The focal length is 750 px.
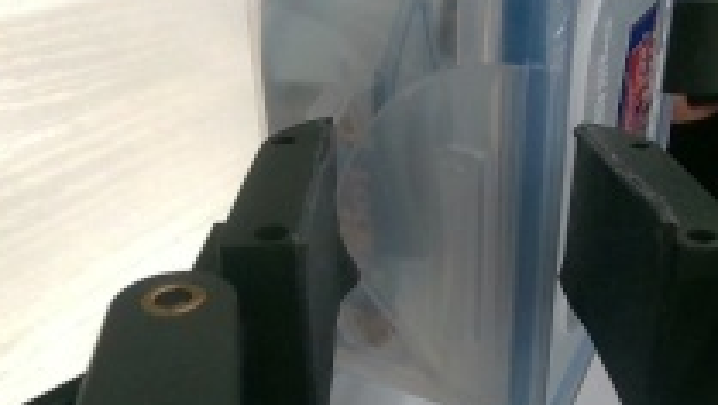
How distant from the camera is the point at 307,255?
84 mm

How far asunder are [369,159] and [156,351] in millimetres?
69

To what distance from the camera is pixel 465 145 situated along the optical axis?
0.370 feet

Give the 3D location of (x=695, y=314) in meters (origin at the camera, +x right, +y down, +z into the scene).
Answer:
(0.037, 0.012, 0.079)

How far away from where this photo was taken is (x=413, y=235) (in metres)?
0.131

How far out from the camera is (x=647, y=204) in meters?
0.085

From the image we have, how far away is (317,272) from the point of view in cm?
9.1

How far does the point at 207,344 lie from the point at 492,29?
61 mm

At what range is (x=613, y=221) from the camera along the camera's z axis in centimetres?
9.3

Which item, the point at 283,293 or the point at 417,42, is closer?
the point at 283,293

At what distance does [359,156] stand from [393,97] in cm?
1.4

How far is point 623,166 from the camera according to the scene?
0.094m

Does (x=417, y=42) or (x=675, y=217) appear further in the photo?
(x=417, y=42)

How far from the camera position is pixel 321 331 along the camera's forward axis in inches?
3.58

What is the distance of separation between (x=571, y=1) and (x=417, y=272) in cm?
5.6

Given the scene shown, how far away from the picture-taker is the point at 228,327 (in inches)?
2.79

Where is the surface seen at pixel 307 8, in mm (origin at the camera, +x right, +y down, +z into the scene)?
(-9, -34, 132)

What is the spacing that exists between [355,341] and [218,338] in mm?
84

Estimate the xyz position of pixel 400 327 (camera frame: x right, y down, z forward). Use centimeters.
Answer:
(0.8, 2.5, 14.6)
